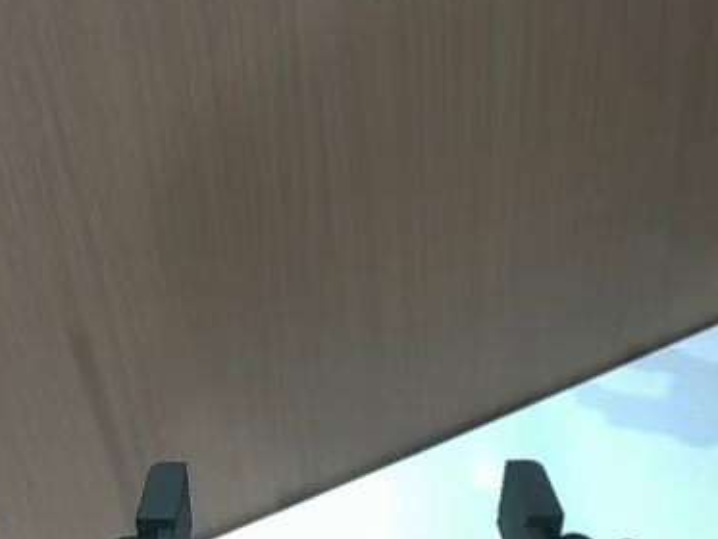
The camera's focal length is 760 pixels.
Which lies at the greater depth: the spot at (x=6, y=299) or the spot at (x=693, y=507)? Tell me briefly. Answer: The spot at (x=693, y=507) sits farther back.
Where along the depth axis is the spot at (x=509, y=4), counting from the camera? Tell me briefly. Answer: Roughly 15.8 inches.
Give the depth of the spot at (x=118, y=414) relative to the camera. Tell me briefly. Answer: I'd say 14.3 inches.
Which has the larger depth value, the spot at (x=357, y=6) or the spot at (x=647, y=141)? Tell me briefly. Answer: Looks like the spot at (x=647, y=141).
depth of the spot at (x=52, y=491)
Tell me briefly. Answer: 14.0 inches.
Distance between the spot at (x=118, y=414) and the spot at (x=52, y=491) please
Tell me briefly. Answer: Roughly 2.0 inches in a straight line.
